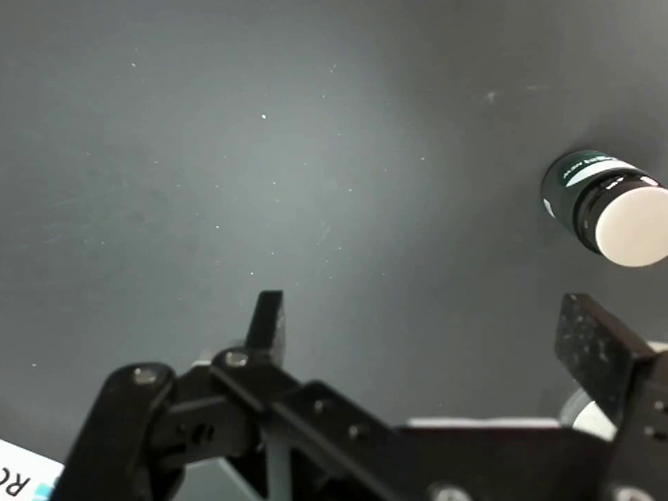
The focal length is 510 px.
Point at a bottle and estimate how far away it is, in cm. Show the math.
Position in the image: (609, 202)
Endpoints: (590, 249), (635, 167)
Apparent size = sqrt((635 - 590)^2 + (249 - 167)^2) = 94 px
Real size: about 6.6 cm
Distance = focal length * real size / apparent size = 510 * 6.6 / 94 = 35.8 cm
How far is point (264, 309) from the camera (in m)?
0.141
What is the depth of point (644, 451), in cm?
8.0
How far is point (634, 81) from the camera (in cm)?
40.9
